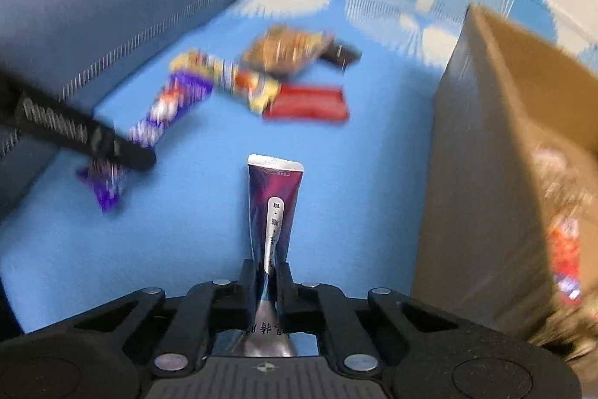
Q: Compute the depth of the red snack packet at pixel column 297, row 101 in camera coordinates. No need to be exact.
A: About 30 cm.
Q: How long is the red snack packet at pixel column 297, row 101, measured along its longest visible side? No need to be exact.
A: I make the red snack packet at pixel column 297, row 101 about 7 cm.
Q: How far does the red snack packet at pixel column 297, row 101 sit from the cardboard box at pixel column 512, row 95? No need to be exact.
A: Around 20 cm.
